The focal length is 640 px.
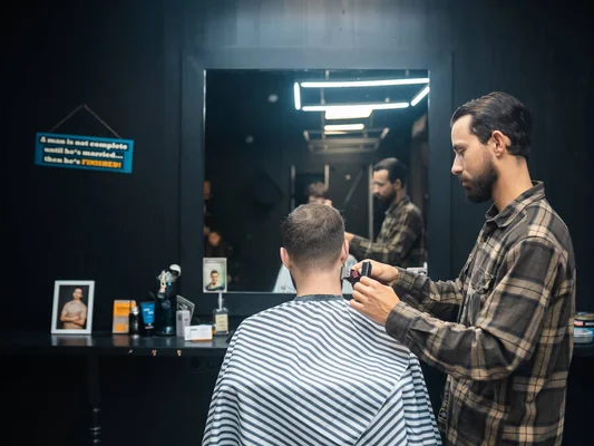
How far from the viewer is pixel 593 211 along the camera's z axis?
9.33ft

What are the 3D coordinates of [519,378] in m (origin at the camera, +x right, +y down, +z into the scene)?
(0.56, 0.39, 1.60)

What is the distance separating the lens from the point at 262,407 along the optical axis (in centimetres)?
157

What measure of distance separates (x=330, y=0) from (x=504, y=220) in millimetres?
1544

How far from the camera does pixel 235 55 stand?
2.86m

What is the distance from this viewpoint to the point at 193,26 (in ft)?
9.44

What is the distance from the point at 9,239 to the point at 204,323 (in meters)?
0.98

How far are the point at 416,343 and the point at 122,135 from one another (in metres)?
1.87

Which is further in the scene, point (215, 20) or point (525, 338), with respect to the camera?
point (215, 20)

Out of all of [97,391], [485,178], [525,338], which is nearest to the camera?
[525,338]

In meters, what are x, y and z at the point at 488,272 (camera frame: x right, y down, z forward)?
(0.51, 0.13, 1.69)

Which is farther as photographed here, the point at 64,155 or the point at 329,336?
the point at 64,155

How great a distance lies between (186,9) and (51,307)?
1.48m

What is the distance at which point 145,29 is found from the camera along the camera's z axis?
2899 millimetres

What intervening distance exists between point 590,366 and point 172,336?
1.87 m

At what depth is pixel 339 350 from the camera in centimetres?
165

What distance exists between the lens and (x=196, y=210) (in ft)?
9.40

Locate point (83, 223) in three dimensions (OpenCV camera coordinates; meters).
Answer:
(-0.98, 0.00, 2.92)

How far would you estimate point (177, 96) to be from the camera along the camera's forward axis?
2.89m

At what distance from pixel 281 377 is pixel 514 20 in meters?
2.08

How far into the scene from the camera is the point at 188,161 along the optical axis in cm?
287

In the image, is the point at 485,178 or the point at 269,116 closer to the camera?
the point at 485,178

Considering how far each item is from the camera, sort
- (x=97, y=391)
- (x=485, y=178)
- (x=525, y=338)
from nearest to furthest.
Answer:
(x=525, y=338)
(x=485, y=178)
(x=97, y=391)
